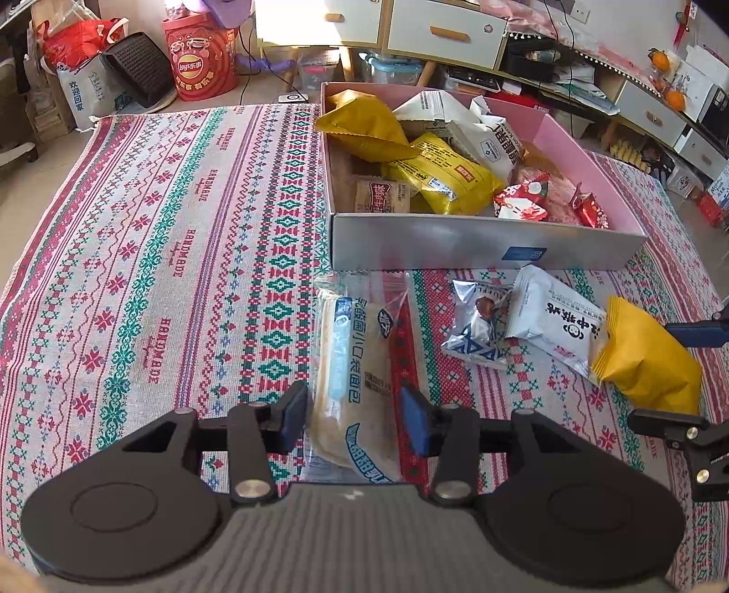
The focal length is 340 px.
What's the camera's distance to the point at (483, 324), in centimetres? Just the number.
17.1

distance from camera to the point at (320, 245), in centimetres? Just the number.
21.6

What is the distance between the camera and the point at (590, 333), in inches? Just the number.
6.7

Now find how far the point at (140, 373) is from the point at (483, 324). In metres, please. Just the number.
0.189

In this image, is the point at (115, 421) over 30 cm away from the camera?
no

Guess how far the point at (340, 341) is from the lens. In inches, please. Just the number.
5.9

